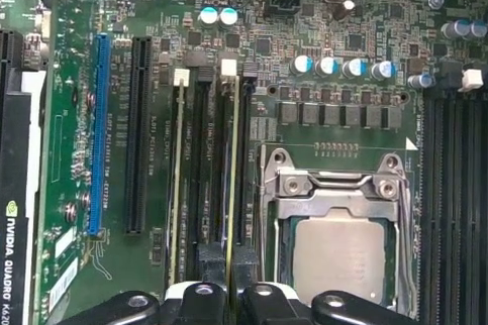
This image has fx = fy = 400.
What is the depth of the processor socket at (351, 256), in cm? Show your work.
True size ≈ 4.3 cm
Edges: (293, 256), (384, 256)
Size in the image = 384 - 293 = 91 px
Depth = focal length * true size / size in the image = 400 * 4.3 / 91 = 18.9 cm
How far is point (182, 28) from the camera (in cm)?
19.4
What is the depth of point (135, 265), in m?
0.19
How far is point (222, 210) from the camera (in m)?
0.18
